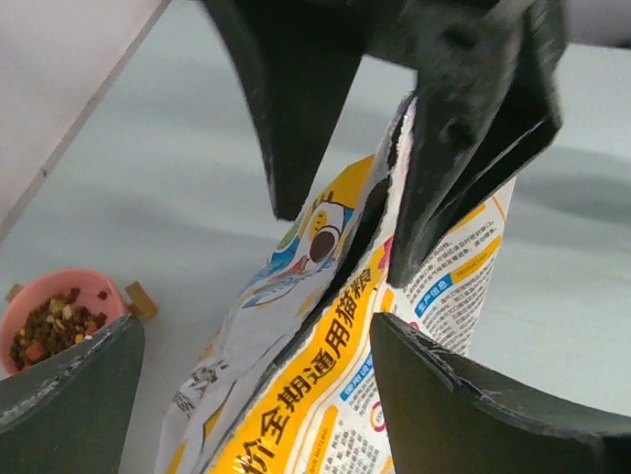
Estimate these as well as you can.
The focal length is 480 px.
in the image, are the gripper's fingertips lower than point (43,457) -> No.
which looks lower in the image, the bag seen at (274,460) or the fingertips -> The bag seen at (274,460).
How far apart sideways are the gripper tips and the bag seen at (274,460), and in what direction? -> Right: 0.008 metres.
